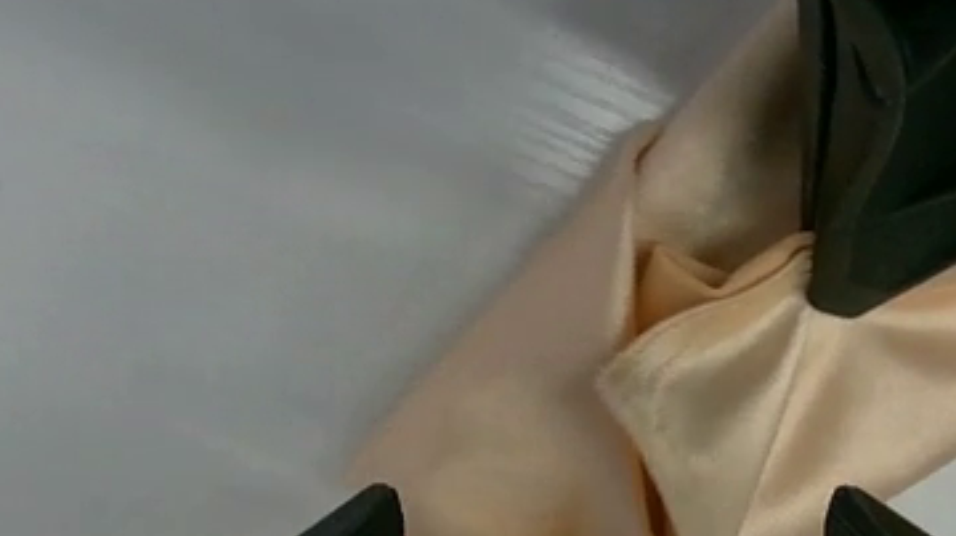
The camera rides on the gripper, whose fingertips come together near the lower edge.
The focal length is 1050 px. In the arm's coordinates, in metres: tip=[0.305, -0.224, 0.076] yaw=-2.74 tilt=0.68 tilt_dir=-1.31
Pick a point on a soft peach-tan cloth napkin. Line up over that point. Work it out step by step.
Soft peach-tan cloth napkin: at (641, 431)
Spot straight below the gripper: (588, 450)
Offset right in the picture ≈ 0.008 m
Offset up in the picture ≈ 0.006 m
Picture right, in the arm's axes = (cos(yaw), sin(yaw)) = (cos(-2.74), sin(-2.74)) = (-0.920, -0.391)
Picture up, in the arm's axes = (-sin(yaw), cos(yaw)) = (0.391, -0.920)
Move = offset right × picture right + offset up × picture up = 0.008 × (-0.920, -0.391) + 0.006 × (0.391, -0.920) = (-0.005, -0.009) m
Goal = tip + move = (0.305, -0.224) + (-0.005, -0.009) = (0.300, -0.233) m
Distance to move = √((-0.005)² + (-0.009)²) = 0.010 m
Already lined up (within 0.02 m)? 0.010 < 0.02, so yes
